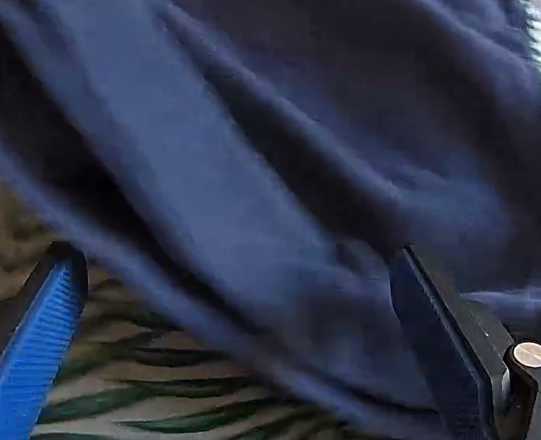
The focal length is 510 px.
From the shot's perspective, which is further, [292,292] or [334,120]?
[334,120]

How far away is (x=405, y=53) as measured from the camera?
0.564ft

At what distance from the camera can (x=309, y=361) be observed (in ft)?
0.393

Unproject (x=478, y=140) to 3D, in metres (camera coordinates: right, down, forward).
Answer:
(0.069, -0.024, 0.162)

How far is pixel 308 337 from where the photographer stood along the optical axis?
4.77 inches

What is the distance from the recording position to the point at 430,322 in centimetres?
9.4

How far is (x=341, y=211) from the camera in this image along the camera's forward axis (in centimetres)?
14.3

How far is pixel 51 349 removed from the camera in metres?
0.091

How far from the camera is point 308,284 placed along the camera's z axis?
126 millimetres

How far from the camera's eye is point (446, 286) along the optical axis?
0.096 metres

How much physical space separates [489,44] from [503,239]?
0.073 m

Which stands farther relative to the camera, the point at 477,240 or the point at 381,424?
the point at 477,240

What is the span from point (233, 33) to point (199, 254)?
0.309 feet

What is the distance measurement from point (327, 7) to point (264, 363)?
128 mm

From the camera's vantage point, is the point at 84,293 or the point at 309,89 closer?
the point at 84,293

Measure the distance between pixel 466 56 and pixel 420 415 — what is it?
12.0cm

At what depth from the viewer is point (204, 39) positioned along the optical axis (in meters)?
0.153

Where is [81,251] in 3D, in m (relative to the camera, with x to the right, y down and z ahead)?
(-0.039, 0.008, 0.104)

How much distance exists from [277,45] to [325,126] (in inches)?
1.49

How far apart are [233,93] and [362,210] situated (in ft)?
0.165

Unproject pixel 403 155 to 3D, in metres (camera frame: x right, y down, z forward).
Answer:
(0.041, -0.019, 0.157)
